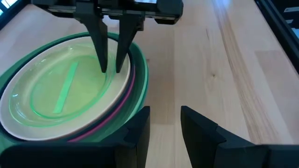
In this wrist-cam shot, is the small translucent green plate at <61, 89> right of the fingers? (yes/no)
no
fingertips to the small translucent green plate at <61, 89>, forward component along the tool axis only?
Around 12.7 centimeters forward.
